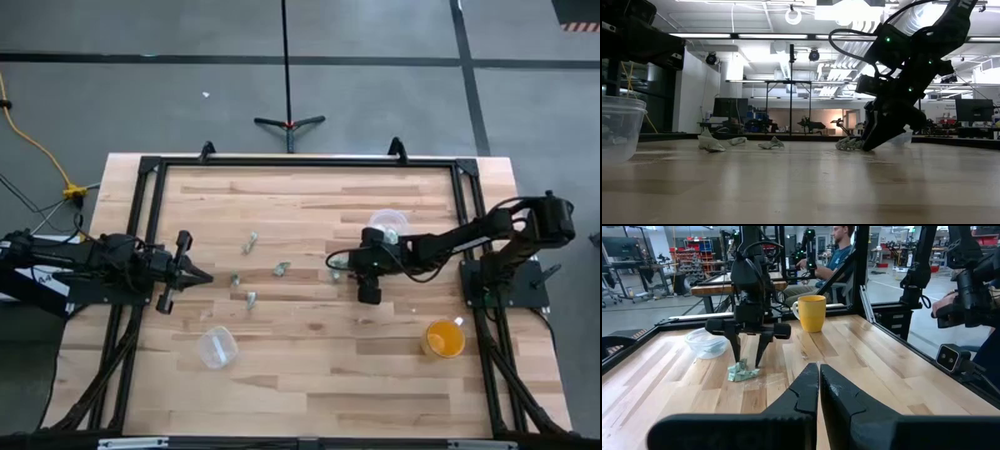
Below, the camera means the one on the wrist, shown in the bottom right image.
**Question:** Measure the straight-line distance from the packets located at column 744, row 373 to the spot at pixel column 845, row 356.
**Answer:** 0.24 meters

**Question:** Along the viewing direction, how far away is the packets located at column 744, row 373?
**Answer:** 0.42 meters

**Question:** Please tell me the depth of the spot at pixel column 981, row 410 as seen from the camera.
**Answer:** 0.31 meters

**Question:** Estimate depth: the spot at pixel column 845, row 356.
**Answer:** 0.49 meters

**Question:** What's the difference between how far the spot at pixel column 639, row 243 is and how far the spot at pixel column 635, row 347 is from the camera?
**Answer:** 3.43 meters

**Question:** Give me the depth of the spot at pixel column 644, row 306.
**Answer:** 3.94 meters

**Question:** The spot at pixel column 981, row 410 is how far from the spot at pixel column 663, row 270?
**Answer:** 5.31 meters

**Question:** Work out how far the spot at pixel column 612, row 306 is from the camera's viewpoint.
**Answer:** 4.13 meters

